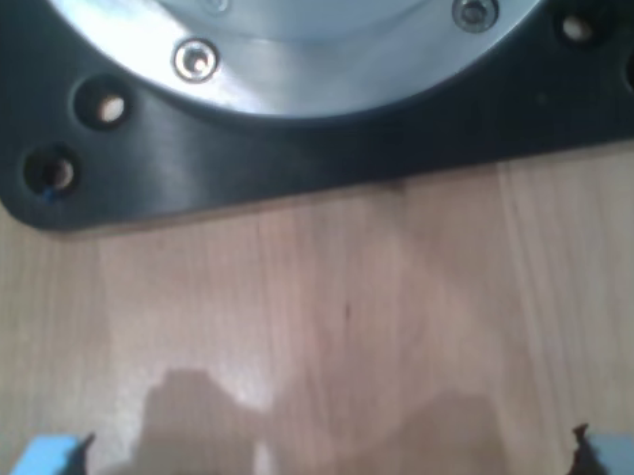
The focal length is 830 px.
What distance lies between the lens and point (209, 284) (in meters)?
0.174

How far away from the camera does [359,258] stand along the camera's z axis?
171 mm

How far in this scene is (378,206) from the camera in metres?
0.171

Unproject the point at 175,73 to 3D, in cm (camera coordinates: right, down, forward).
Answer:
(-2.6, -3.0, 15.5)

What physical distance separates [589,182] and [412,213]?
0.037 m

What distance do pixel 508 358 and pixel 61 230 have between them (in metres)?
0.095

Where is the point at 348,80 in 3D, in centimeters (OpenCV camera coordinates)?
(0.6, -2.9, 15.1)

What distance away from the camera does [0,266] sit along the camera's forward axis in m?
0.179

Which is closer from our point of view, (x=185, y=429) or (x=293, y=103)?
(x=293, y=103)

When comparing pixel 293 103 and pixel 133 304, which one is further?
pixel 133 304

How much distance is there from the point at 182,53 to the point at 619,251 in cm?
9.5

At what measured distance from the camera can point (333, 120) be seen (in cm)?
15.4

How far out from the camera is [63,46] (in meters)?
0.176

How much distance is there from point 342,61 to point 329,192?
3.5cm

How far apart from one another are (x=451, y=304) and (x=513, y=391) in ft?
0.070

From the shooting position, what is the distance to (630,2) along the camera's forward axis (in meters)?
0.165

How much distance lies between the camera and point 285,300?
0.564ft

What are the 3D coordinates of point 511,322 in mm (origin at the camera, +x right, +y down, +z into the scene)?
(39, 17, 167)

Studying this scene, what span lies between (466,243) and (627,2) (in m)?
0.058

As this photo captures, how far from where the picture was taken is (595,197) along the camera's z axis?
0.167 metres
